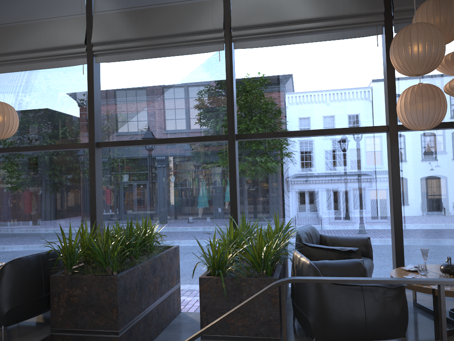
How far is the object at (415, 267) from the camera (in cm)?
399.0
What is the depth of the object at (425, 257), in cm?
388.2
